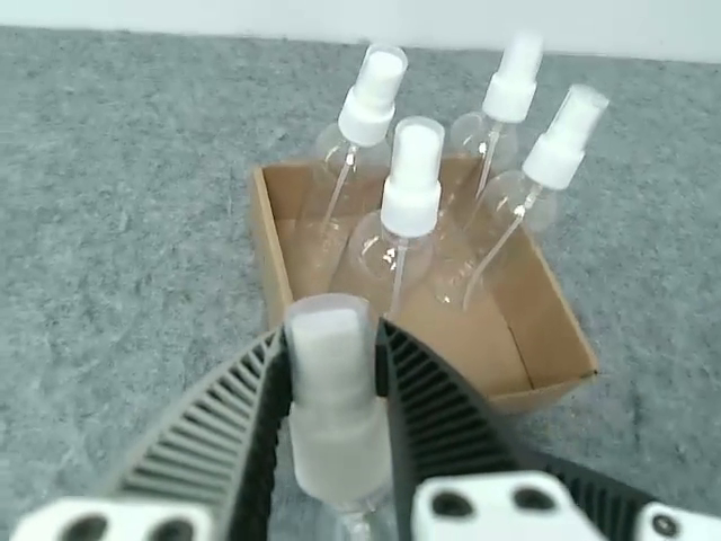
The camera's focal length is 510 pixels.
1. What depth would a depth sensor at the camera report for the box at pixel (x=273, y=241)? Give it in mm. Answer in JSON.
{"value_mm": 306}
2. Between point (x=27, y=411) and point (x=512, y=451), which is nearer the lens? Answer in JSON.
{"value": "point (x=512, y=451)"}
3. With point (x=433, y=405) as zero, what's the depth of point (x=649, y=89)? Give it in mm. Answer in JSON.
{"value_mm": 420}
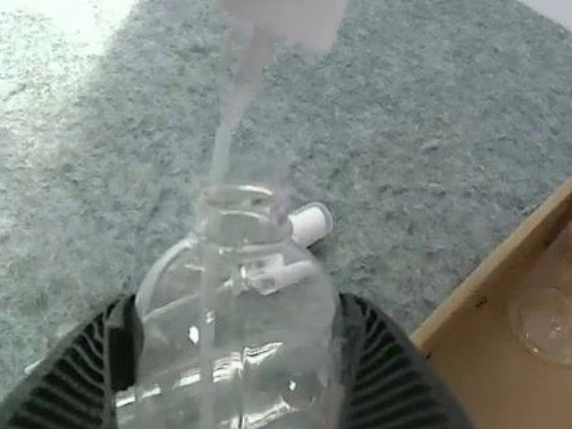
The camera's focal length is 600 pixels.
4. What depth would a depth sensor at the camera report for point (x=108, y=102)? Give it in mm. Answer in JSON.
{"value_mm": 347}
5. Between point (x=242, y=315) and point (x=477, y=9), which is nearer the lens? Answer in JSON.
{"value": "point (x=242, y=315)"}
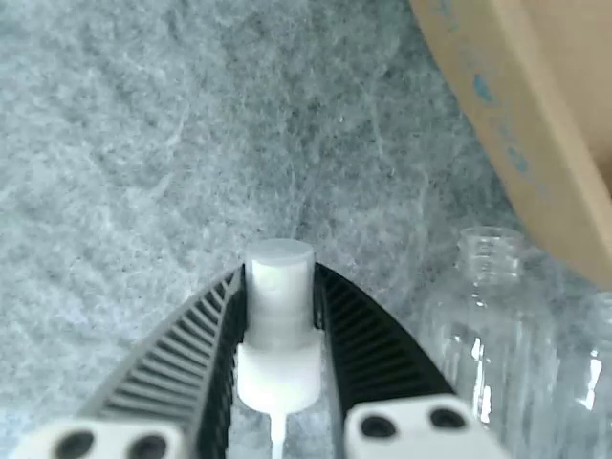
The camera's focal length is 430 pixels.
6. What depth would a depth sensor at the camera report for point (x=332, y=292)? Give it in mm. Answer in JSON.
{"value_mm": 120}
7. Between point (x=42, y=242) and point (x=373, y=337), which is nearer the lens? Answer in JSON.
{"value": "point (x=373, y=337)"}
